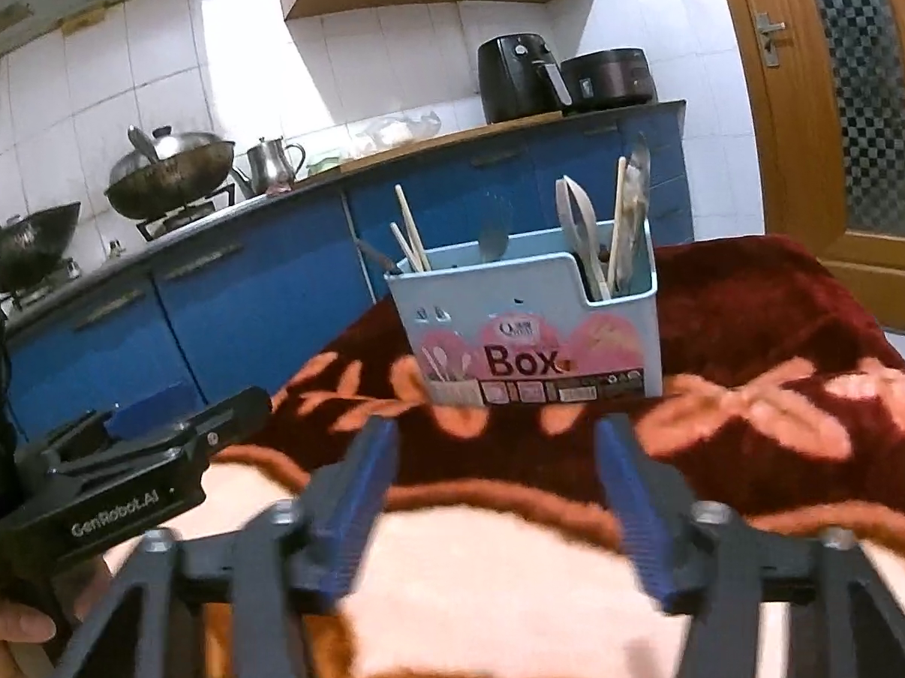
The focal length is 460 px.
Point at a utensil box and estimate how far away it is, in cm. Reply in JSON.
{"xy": [503, 332], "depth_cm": 31.1}
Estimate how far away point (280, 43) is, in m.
1.066
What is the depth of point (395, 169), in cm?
84.6
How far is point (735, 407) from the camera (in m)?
0.260
